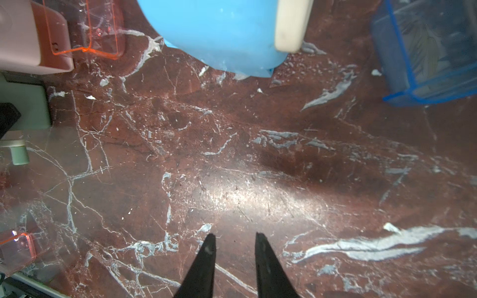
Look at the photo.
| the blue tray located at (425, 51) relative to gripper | Right by 11.1 cm, then up by 9.1 cm, then forward by 4.9 cm. |
